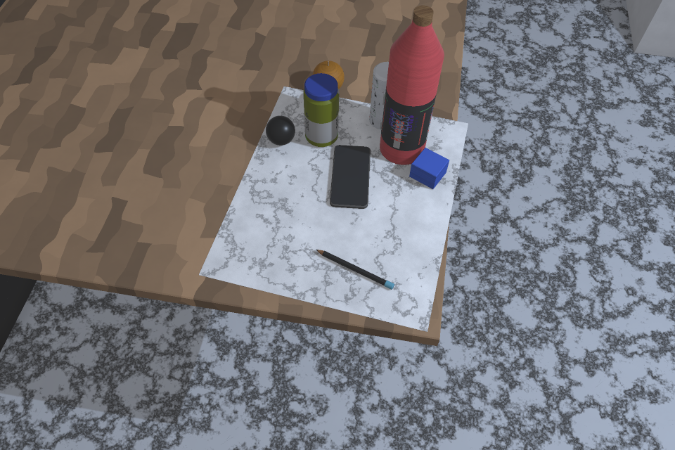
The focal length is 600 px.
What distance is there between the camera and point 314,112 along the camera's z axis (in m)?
1.08

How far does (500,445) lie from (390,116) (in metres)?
0.90

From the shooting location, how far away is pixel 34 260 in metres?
1.01

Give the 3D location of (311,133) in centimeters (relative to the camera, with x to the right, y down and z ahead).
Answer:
(-4.9, -17.3, 113.3)

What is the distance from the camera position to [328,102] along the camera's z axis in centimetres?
106.5

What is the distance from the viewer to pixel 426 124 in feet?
3.51

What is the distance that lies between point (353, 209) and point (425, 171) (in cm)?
14.9

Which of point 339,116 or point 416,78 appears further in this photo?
point 339,116

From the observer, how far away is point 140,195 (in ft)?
3.59

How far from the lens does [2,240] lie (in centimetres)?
103.6

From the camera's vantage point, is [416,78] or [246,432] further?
[246,432]

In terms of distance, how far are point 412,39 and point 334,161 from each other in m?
0.29

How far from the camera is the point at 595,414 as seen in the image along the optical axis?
1.52 meters

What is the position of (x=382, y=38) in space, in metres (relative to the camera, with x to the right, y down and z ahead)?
(0.102, -0.420, 1.347)

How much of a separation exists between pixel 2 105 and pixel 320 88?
0.67m

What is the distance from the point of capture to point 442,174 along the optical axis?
1.11 meters

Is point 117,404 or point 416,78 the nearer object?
point 416,78
